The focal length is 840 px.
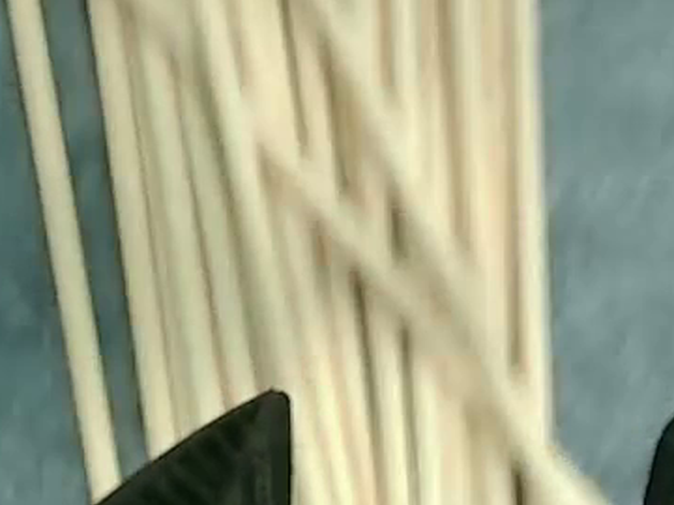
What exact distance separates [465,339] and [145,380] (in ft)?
0.21

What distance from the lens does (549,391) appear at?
174 mm

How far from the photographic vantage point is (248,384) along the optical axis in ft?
0.56

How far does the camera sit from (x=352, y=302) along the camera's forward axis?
0.569 feet

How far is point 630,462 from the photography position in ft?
0.57

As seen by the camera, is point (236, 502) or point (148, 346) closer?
point (236, 502)

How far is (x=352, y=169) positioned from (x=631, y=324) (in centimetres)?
6.7

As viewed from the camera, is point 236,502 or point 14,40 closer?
point 236,502

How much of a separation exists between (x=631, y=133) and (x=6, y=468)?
0.478 feet

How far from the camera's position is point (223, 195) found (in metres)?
0.17

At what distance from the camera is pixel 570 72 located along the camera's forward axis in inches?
7.07

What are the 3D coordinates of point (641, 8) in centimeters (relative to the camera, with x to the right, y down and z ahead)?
(6.5, -5.2, 18.1)

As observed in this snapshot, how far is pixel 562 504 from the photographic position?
170 millimetres

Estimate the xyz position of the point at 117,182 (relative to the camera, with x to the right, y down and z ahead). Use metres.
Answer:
(-0.044, -0.014, 0.171)

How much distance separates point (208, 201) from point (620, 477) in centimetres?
10.2

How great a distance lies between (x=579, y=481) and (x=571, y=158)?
6.8 centimetres

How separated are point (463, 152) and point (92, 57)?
79mm

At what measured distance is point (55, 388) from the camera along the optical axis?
171 mm

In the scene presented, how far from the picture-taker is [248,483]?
11.5cm

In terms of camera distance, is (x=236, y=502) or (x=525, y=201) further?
(x=525, y=201)

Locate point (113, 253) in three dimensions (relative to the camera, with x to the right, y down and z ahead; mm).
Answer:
(-46, 0, 173)
